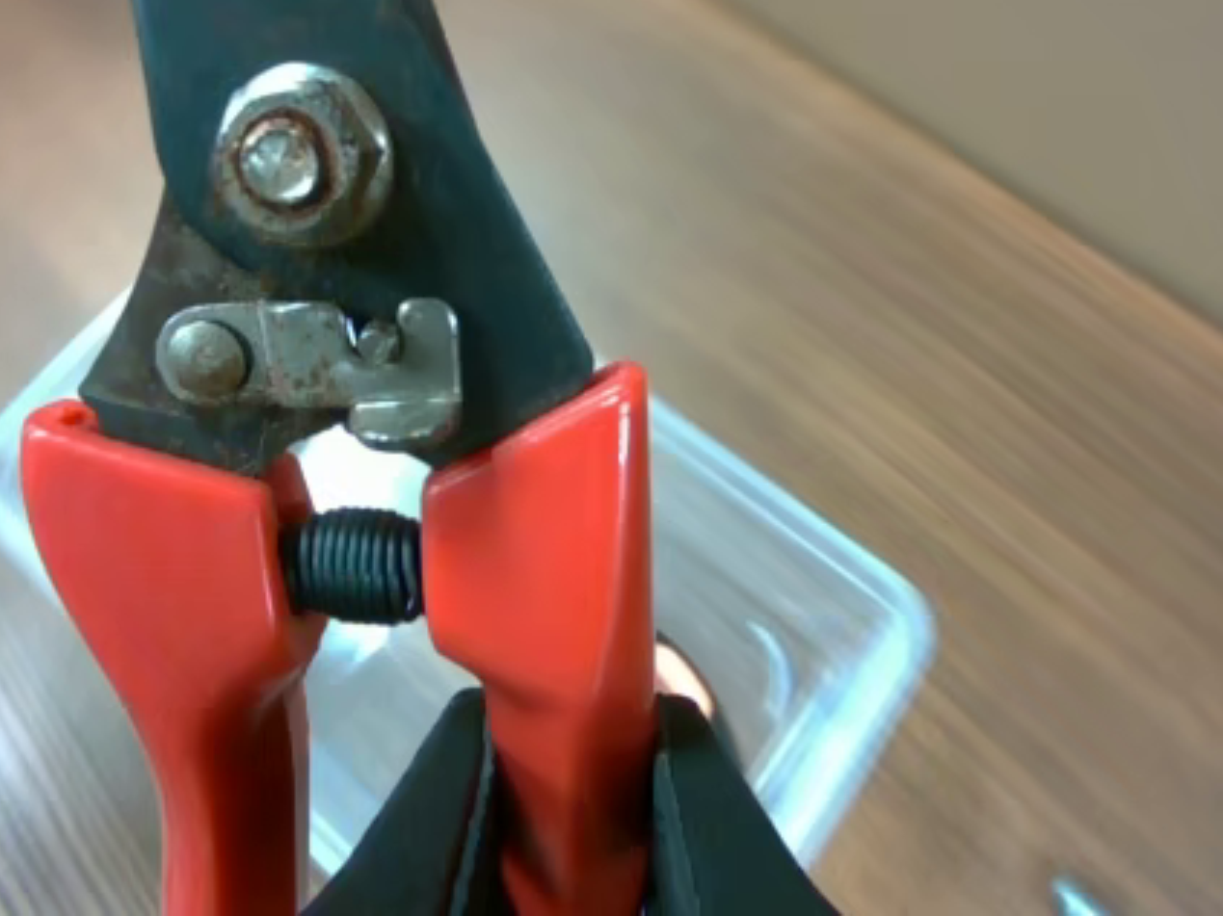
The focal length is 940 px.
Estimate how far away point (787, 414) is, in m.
0.447
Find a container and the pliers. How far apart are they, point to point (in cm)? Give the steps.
Container: pixel (793, 614), depth ~ 40.6 cm
Pliers: pixel (342, 304), depth ~ 7.3 cm
Offset across the image ~ 15.2 cm
Depth offset = 40.6 - 7.3 = 33.3 cm
Distance = sqrt(offset across the image**2 + depth offset**2) = sqrt(15.2**2 + 33.3**2) = 36.6 cm
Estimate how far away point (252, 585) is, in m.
0.078
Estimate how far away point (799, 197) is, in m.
0.500
